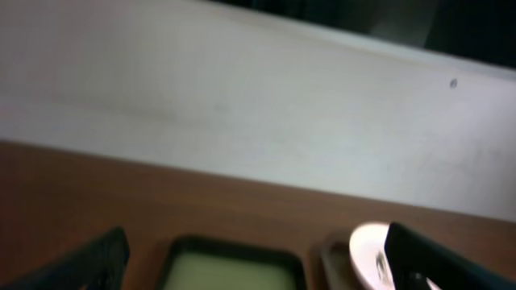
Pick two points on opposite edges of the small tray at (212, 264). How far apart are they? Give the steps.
True span ≈ 20.3 cm
Edge pixels: (165, 263), (301, 263)
Apparent span = 301 − 165 = 136 px
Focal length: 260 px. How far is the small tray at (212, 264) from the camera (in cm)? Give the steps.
Depth = focal length × true span / apparent span = 260 × 20.3 / 136 = 38.8 cm
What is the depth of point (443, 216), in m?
0.716
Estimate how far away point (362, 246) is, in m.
0.479
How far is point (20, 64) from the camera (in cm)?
56.9
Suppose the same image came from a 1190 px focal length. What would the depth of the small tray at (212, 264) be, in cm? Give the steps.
Depth = focal length × true span / apparent span = 1190 × 20.3 / 136 = 177.6 cm
